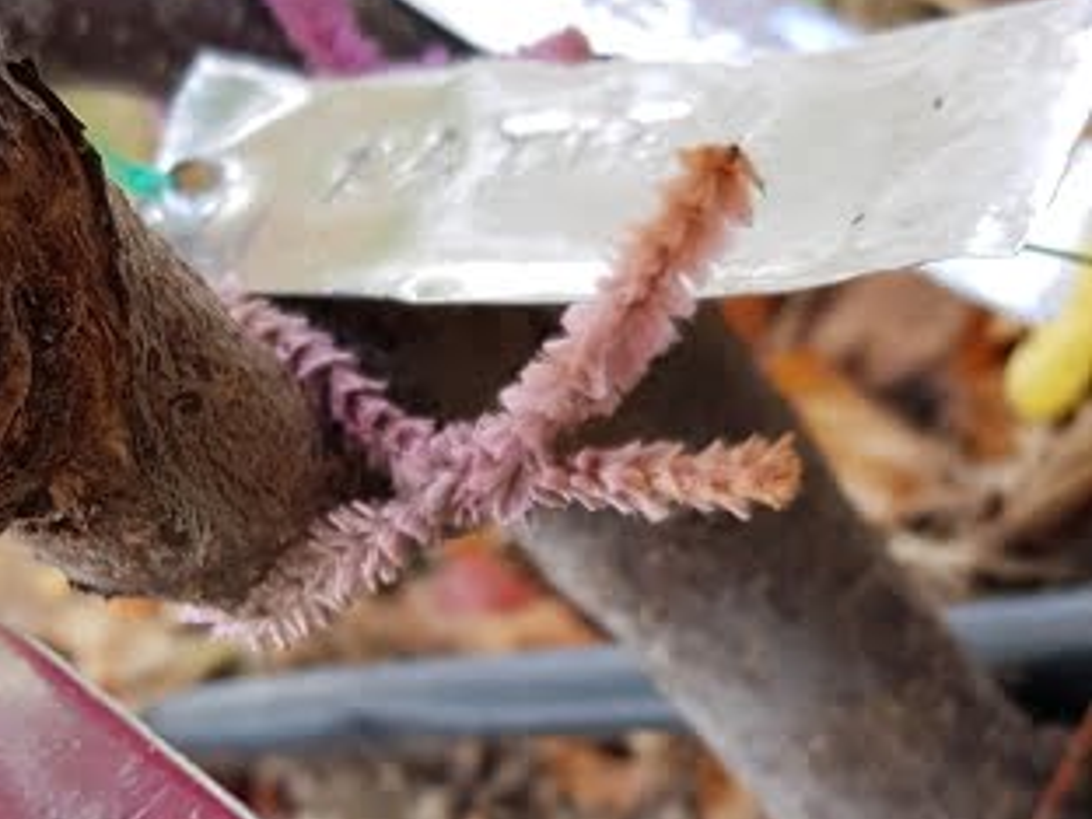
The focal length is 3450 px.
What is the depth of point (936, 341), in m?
0.415
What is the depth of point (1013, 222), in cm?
24.5
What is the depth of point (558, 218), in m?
0.267
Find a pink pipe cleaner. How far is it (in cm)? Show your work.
Pixel: (519, 428)
Edge pixels: (190, 610), (750, 197)
Size in the image = sqrt((750 - 190)^2 + (610 - 197)^2) = 696 px
True size ≈ 5.1 cm
Distance = focal length * true size / size in the image = 3450 * 5.1 / 696 = 25.3 cm
